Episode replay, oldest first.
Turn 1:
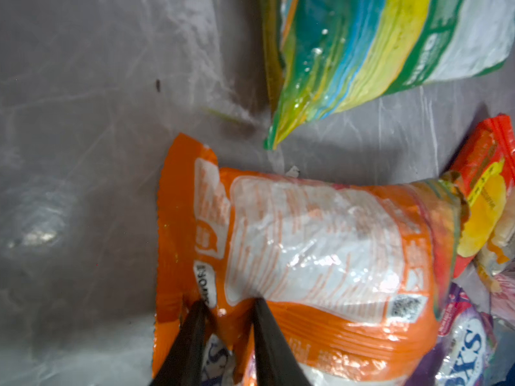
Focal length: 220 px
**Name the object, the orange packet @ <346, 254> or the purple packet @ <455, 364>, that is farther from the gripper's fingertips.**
The purple packet

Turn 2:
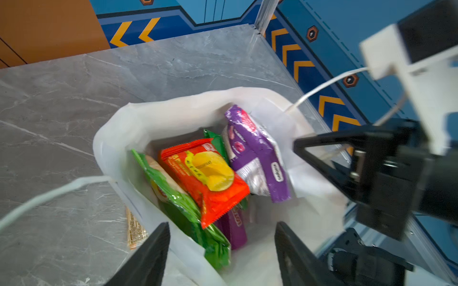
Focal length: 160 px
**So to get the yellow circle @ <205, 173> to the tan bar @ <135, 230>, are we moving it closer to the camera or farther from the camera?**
Farther

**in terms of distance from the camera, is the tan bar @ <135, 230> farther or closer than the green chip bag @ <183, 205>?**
Farther

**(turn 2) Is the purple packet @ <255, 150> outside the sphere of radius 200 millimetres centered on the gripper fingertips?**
Nope

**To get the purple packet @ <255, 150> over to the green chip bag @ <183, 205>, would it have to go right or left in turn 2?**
Left

